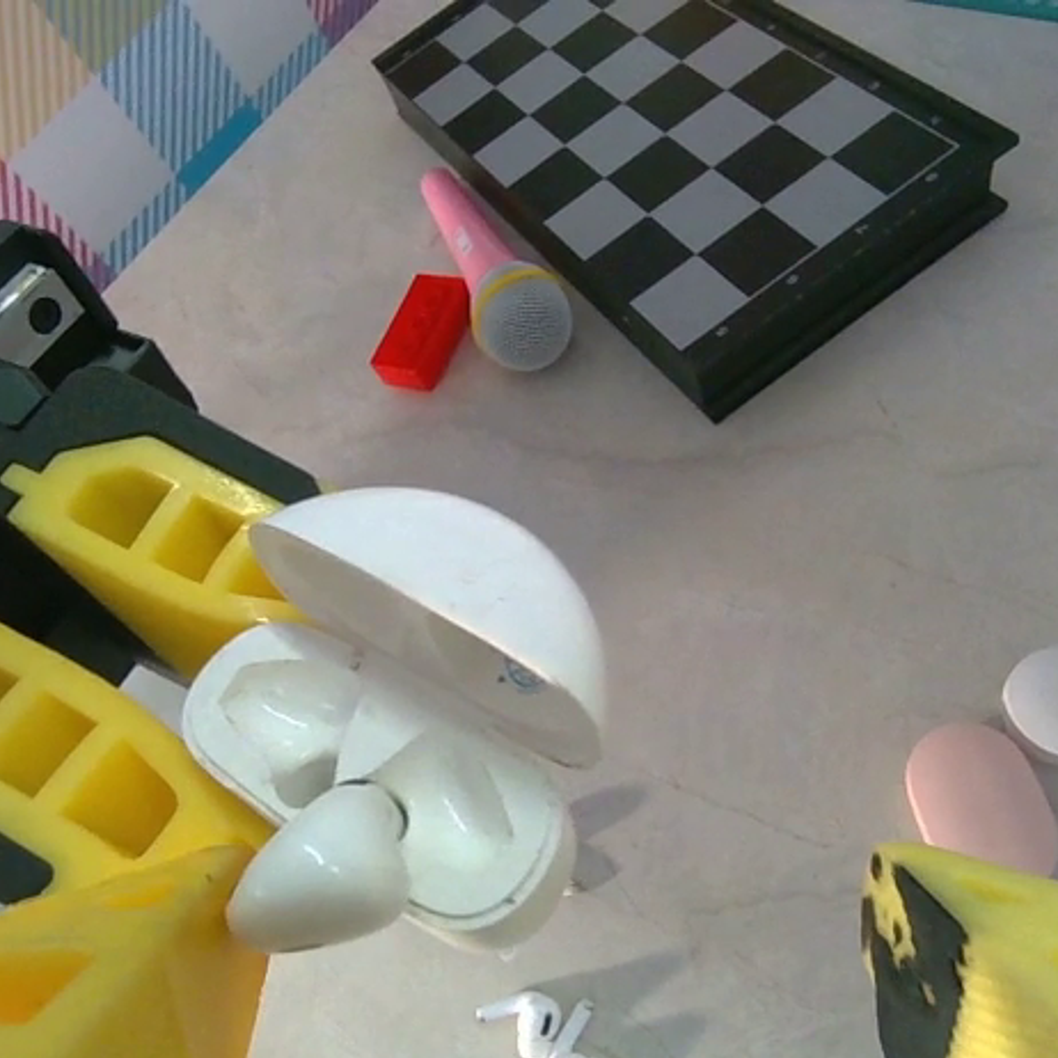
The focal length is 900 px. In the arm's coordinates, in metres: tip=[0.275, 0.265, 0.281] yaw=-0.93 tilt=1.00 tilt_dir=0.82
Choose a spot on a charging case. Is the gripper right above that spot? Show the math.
Charging case: at (479, 859)
Going straight down, the gripper lands at: (562, 892)
Offset right in the image ≈ -0.008 m
Offset up in the image ≈ 0.003 m
Image right, in the arm's axes = (cos(yaw), sin(yaw)) = (cos(-0.93), sin(-0.93)) = (0.598, -0.802)
Image up, in the arm's axes = (-sin(yaw), cos(yaw)) = (0.802, 0.598)
Move = offset right × image right + offset up × image up = -0.008 × (0.598, -0.802) + 0.003 × (0.802, 0.598) = (-0.002, 0.008) m
Goal = tip + move = (0.275, 0.265) + (-0.002, 0.008) = (0.273, 0.273) m
Distance to move = √((-0.002)² + 0.008²) = 0.008 m
Lined up (within 0.02 m)? 0.008 < 0.02, so yes
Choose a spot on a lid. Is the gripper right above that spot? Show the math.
Lid: at (433, 619)
Going straight down, the gripper lands at: (562, 892)
Offset right in the image ≈ -0.009 m
Offset up in the image ≈ 0.024 m
Image right, in the arm's axes = (cos(yaw), sin(yaw)) = (cos(-0.93), sin(-0.93)) = (0.598, -0.802)
Image up, in the arm's axes = (-sin(yaw), cos(yaw)) = (0.802, 0.598)
Move = offset right × image right + offset up × image up = -0.009 × (0.598, -0.802) + 0.024 × (0.802, 0.598) = (0.014, 0.022) m
Goal = tip + move = (0.275, 0.265) + (0.014, 0.022) = (0.289, 0.287) m
Distance to move = √(0.014² + 0.022²) = 0.026 m
Lined up (within 0.02 m)? 0.026 ≥ 0.02, so no
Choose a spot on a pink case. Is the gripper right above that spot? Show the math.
Pink case: at (981, 798)
Going straight down, the gripper lands at: (562, 892)
Offset right in the image ≈ 0.081 m
Offset up in the image ≈ 0.062 m
Image right, in the arm's axes = (cos(yaw), sin(yaw)) = (cos(-0.93), sin(-0.93)) = (0.598, -0.802)
Image up, in the arm's axes = (-sin(yaw), cos(yaw)) = (0.802, 0.598)
Move = offset right × image right + offset up × image up = 0.081 × (0.598, -0.802) + 0.062 × (0.802, 0.598) = (0.098, -0.028) m
Goal = tip + move = (0.275, 0.265) + (0.098, -0.028) = (0.373, 0.237) m
Distance to move = √(0.098² + (-0.028)²) = 0.102 m
Lined up (within 0.02 m)? 0.102 ≥ 0.02, so no
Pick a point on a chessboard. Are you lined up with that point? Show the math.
Chessboard: at (708, 161)
Going straight down, the gripper lands at: (562, 892)
Offset right in the image ≈ 0.021 m
Offset up in the image ≈ 0.378 m
Image right, in the arm's axes = (cos(yaw), sin(yaw)) = (cos(-0.93), sin(-0.93)) = (0.598, -0.802)
Image up, in the arm's axes = (-sin(yaw), cos(yaw)) = (0.802, 0.598)
Move = offset right × image right + offset up × image up = 0.021 × (0.598, -0.802) + 0.378 × (0.802, 0.598) = (0.316, 0.209) m
Goal = tip + move = (0.275, 0.265) + (0.316, 0.209) = (0.591, 0.474) m
Distance to move = √(0.316² + 0.209²) = 0.379 m
Lined up (within 0.02 m)? 0.379 ≥ 0.02, so no
